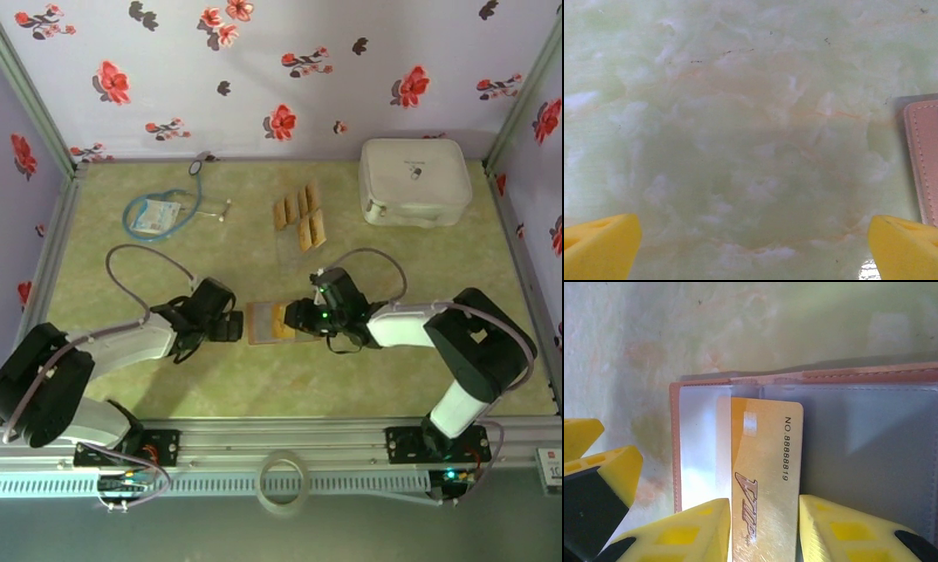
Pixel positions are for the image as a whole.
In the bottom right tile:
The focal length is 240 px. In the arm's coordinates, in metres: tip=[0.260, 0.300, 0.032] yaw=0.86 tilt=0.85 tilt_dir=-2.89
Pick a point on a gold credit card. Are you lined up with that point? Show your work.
Gold credit card: at (767, 462)
Spot straight below the gripper: (777, 501)
Error right in the image ~ -0.004 m
Error up in the image ~ 0.016 m
Image right, in the arm's axes = (cos(yaw), sin(yaw)) = (cos(0.86), sin(0.86)) = (0.652, 0.758)
Image up, in the arm's axes = (-sin(yaw), cos(yaw)) = (-0.758, 0.652)
Move = error right * image right + error up * image up = -0.004 * (0.652, 0.758) + 0.016 * (-0.758, 0.652) = (-0.015, 0.007) m
New position = tip + move = (0.260, 0.300) + (-0.015, 0.007) = (0.245, 0.307) m
Distance to move = sqrt((-0.015)**2 + 0.007**2) = 0.017 m
Lined up (within 0.02 m)? 0.017 < 0.02, so yes
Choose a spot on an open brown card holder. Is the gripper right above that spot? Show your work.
Open brown card holder: at (869, 444)
Spot straight below the gripper: (777, 501)
Error right in the image ~ 0.034 m
Error up in the image ~ 0.024 m
Image right, in the arm's axes = (cos(yaw), sin(yaw)) = (cos(0.86), sin(0.86)) = (0.652, 0.758)
Image up, in the arm's axes = (-sin(yaw), cos(yaw)) = (-0.758, 0.652)
Move = error right * image right + error up * image up = 0.034 * (0.652, 0.758) + 0.024 * (-0.758, 0.652) = (0.004, 0.041) m
New position = tip + move = (0.260, 0.300) + (0.004, 0.041) = (0.264, 0.341) m
Distance to move = sqrt(0.004**2 + 0.041**2) = 0.041 m
Lined up (within 0.02 m)? 0.041 >= 0.02, so no
